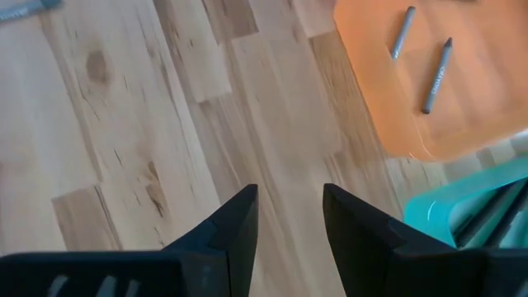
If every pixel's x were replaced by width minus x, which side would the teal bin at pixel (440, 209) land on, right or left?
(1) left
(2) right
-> 1
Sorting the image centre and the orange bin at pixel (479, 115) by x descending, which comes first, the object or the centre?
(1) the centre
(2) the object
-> 2
